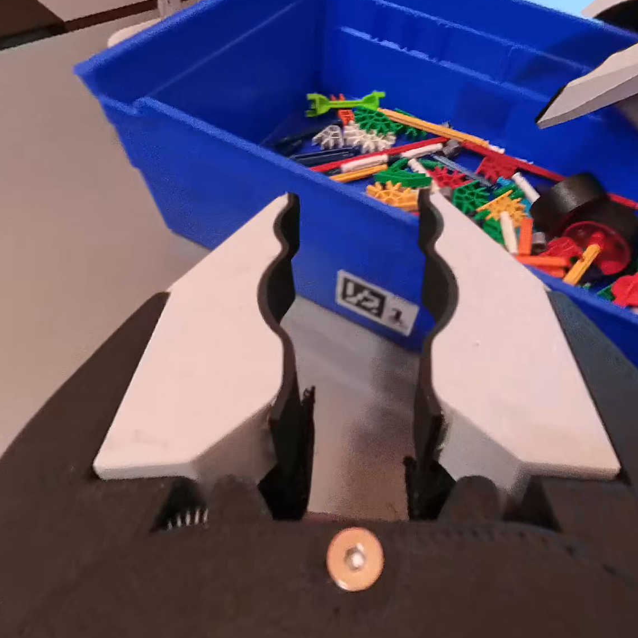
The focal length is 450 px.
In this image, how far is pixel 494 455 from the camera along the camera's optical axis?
0.218 ft

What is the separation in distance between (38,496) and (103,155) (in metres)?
0.286

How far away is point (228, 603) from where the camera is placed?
5.3cm

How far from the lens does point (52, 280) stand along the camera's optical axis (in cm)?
25.0

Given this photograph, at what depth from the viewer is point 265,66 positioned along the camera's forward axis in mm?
270

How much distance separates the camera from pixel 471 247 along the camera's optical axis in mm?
102

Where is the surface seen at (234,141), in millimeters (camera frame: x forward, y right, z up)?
(163, -31, 68)

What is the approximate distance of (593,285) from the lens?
248 millimetres

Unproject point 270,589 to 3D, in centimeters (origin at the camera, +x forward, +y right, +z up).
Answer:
(5.3, -0.5, -2.7)

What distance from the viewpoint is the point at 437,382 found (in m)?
0.075

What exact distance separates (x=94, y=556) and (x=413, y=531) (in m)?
0.037

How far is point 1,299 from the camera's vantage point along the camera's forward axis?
243 millimetres

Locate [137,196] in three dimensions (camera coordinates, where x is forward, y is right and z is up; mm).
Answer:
(282, -110, 79)

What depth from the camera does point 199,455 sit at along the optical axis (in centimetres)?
6.9
